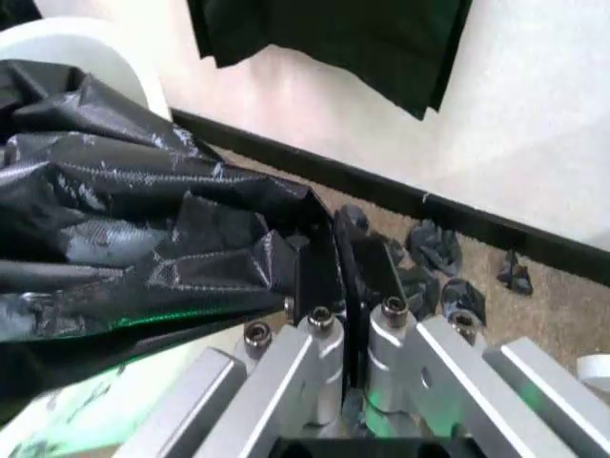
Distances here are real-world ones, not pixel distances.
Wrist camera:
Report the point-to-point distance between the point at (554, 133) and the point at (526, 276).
approximately 7.5 inches

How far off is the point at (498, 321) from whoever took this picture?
approximately 18.6 inches

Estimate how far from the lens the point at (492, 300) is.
approximately 19.1 inches

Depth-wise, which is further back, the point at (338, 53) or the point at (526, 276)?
the point at (526, 276)

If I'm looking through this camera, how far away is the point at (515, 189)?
approximately 17.9 inches

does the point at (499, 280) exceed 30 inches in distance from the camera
no

